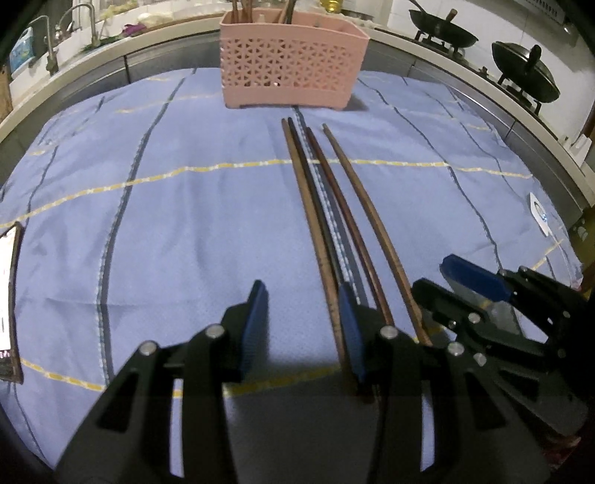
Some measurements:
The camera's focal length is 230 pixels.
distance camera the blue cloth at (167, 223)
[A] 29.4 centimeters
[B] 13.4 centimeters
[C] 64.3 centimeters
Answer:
B
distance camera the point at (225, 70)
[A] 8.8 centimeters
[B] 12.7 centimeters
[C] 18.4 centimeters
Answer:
C
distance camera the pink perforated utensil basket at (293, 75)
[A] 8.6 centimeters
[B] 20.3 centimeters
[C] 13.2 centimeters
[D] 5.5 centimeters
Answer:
B
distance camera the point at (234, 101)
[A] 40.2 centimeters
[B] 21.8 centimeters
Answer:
B
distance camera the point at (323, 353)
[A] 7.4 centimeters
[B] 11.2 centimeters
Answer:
B
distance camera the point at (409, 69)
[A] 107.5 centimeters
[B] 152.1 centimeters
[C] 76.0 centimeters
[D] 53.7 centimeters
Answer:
D
